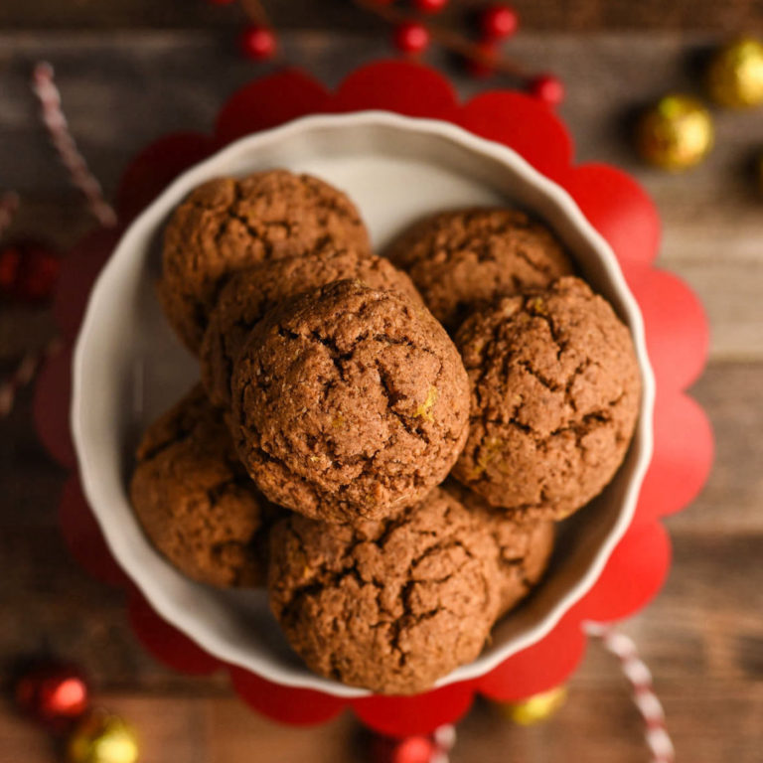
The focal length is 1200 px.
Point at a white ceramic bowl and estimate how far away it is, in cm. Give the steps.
Position in the image: (163, 370)
Edges: (115, 552), (540, 175)
Apparent size = √((540 - 115)² + (552 - 175)²) = 568 px
Actual size ≈ 18.4 cm
Depth = focal length × actual size / apparent size = 1200 × 18.4 / 568 = 38.9 cm
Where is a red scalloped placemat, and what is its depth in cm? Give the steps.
Position in the image: (646, 284)
Edges: (219, 115), (616, 617)
Apparent size = √((616 - 219)² + (617 - 115)²) = 640 px
Actual size ≈ 21.4 cm
Depth = focal length × actual size / apparent size = 1200 × 21.4 / 640 = 40.1 cm
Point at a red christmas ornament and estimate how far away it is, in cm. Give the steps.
Position in the image: (52, 693)
Edges: (14, 691), (88, 694)
Apparent size = √((88 - 14)² + (694 - 691)²) = 74 px
Actual size ≈ 2.7 cm
Depth = focal length × actual size / apparent size = 1200 × 2.7 / 74 = 43.8 cm
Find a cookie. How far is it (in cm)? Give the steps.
Position in the image: (349, 403)
Edges: (241, 459), (454, 348)
Apparent size = √((454 - 241)² + (459 - 348)²) = 240 px
Actual size ≈ 6.3 cm
Depth = focal length × actual size / apparent size = 1200 × 6.3 / 240 = 31.5 cm
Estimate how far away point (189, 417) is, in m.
0.38
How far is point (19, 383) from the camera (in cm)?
45.1
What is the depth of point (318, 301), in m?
0.32
